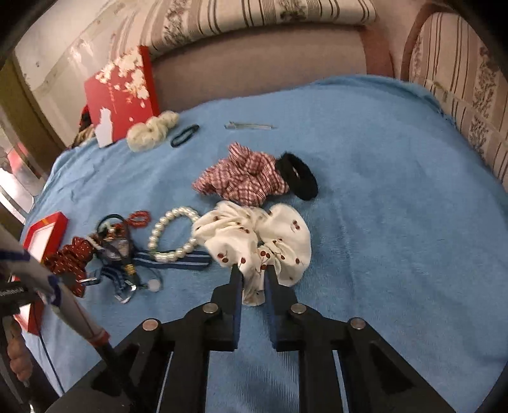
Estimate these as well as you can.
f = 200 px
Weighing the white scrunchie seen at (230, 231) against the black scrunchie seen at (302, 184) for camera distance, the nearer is the white scrunchie.
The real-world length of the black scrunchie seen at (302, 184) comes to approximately 5.2 cm.
